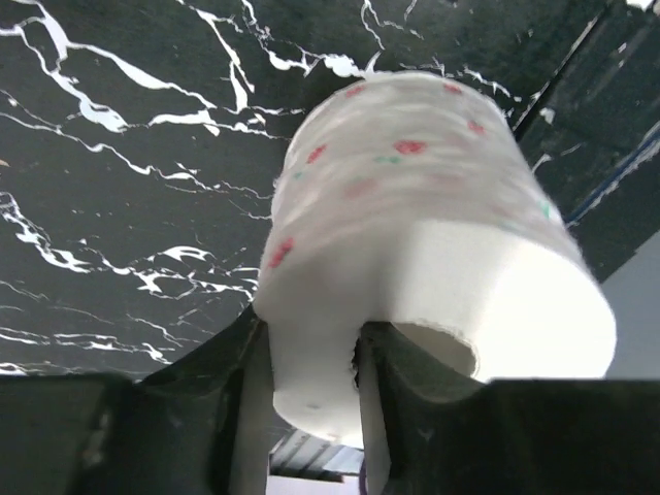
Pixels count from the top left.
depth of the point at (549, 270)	9.9 cm
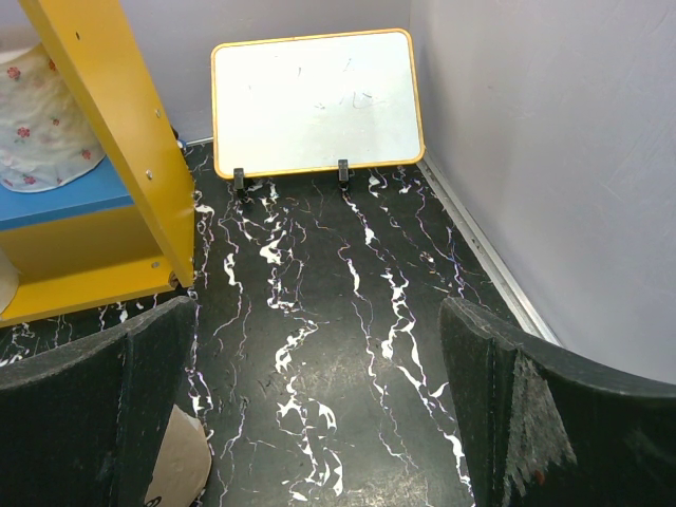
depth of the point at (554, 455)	7.4 cm
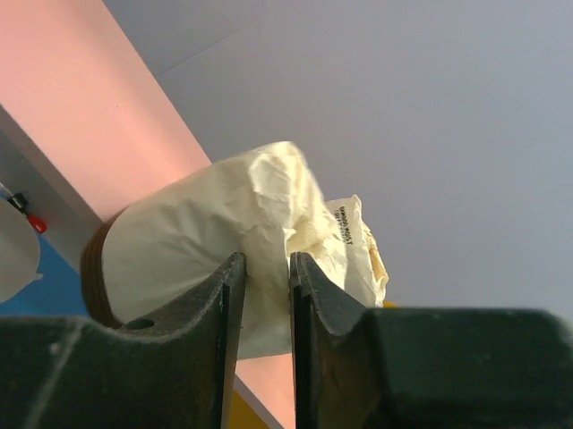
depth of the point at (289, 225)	14.9 cm
